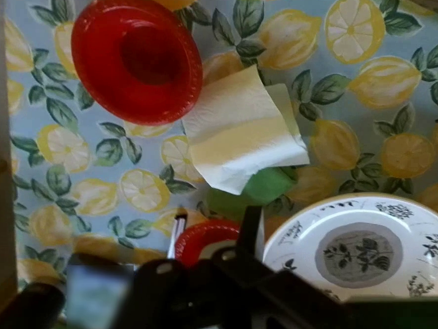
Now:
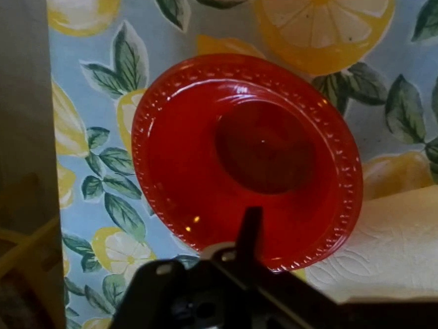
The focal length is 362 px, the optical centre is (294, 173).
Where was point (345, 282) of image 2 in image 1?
[204, 128]
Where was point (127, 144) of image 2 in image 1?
[62, 59]
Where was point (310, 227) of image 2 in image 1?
[179, 92]
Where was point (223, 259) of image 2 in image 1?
on the gripper
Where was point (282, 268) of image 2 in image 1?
[167, 117]
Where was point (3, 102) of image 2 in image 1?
out of view
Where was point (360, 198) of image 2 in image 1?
[200, 68]
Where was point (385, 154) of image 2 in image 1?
[217, 53]
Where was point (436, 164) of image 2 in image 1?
[243, 57]
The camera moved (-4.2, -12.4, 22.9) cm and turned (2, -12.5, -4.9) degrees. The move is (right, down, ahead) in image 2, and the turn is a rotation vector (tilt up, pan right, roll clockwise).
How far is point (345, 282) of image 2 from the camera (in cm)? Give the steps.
Same point in image 1: (204, 128)
Lens distortion: small
With the camera's turn undone = (204, 128) rotated by (-2, 12.5, 4.9) degrees = (288, 138)
Parallax in y = 138 - 282 = -144 px
Pixels from centre = 138 - 173 = -35 px
Depth = (focal length · move down - pixels from centre · move ahead) / parallax = (362 · (-12.4) - (-35) · 22.9) / (-144) = (-4488.8 - (-801.5)) / (-144) = -3687.3 / (-144) = 25.6 cm
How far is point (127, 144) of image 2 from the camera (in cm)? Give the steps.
Same point in image 1: (62, 59)
Lens distortion: small
With the camera's turn undone = (62, 59) rotated by (-2, 12.5, 4.9) degrees = (171, 69)
Parallax in y = 69 - 144 = -75 px
Pixels from centre = 69 - 173 = -104 px
Depth = (focal length · move down - pixels from centre · move ahead) / parallax = (362 · (-12.4) - (-104) · 22.9) / (-75) = (-4488.8 - (-2381.6)) / (-75) = -2107.2 / (-75) = 28.1 cm
